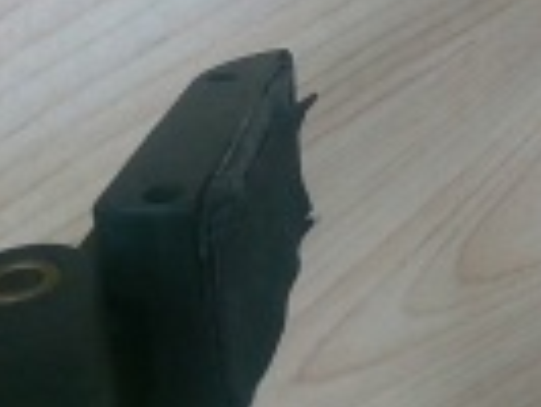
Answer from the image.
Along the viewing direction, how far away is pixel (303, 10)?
Approximately 21.2 centimetres.

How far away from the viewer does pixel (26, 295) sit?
Approximately 8.0 centimetres.

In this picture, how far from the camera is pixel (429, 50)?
Approximately 20.7 centimetres.

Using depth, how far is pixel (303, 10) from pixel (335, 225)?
Approximately 5.2 centimetres.

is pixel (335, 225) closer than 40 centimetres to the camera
Yes.

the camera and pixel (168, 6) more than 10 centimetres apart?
Yes.

